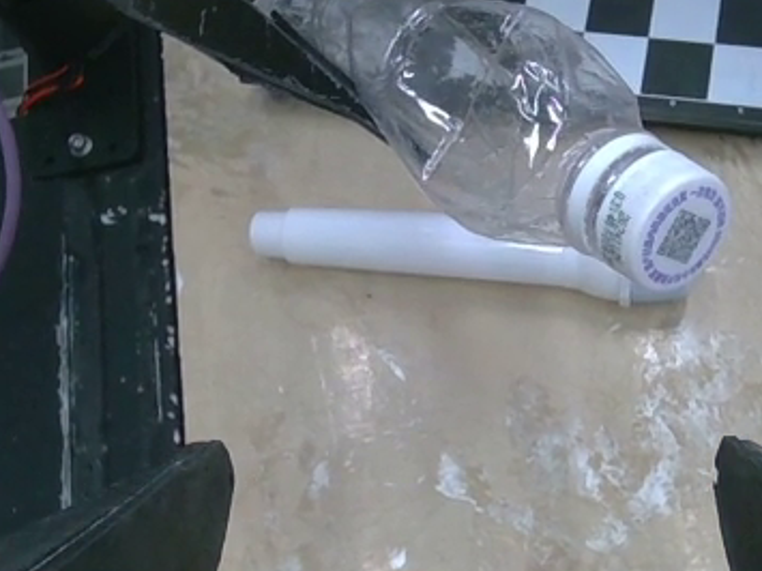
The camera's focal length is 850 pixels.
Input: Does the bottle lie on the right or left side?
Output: right
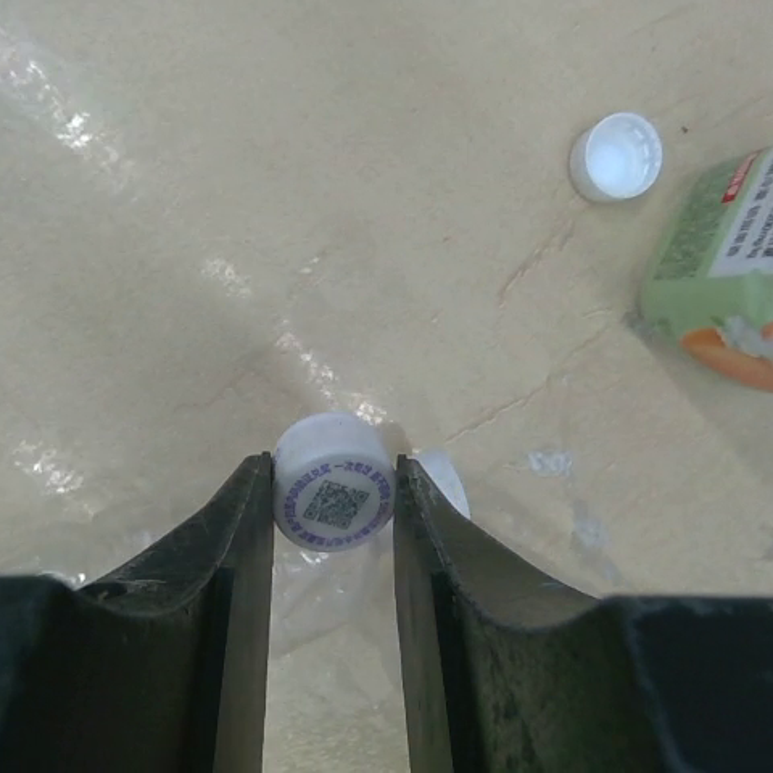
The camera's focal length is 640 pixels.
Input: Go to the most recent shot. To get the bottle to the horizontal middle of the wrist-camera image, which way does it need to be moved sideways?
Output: left
